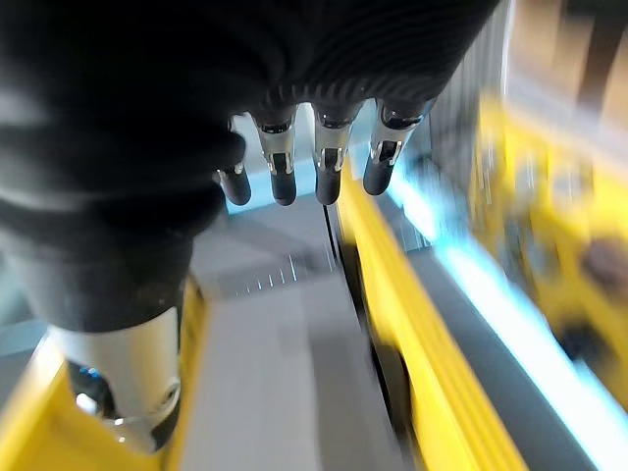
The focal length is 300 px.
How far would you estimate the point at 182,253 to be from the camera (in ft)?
0.214

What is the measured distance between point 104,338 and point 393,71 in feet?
0.291

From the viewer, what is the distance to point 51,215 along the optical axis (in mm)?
53

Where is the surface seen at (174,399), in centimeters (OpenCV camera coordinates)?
(-4.2, 5.0, 9.6)

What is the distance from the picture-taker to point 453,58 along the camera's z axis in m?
0.062

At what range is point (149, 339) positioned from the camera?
7.5cm

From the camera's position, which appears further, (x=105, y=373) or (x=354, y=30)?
(x=105, y=373)

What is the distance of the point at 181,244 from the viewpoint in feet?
0.207

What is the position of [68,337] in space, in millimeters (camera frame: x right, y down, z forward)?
(-56, 21, 70)

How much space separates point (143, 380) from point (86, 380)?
0.014 m

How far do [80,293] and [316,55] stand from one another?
6.8 centimetres

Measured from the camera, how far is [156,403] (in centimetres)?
9.0

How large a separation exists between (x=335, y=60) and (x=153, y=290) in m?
0.062

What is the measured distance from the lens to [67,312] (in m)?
0.066

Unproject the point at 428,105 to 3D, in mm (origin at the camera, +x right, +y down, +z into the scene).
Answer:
(33, -38, 79)

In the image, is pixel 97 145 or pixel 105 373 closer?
pixel 97 145

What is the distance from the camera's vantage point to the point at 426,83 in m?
0.067

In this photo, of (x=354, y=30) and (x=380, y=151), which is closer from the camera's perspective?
(x=354, y=30)

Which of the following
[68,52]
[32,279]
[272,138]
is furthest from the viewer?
[272,138]

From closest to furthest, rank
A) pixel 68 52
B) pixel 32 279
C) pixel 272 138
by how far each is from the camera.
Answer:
pixel 68 52
pixel 32 279
pixel 272 138

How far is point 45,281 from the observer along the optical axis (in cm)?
6.0

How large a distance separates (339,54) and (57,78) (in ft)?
0.150
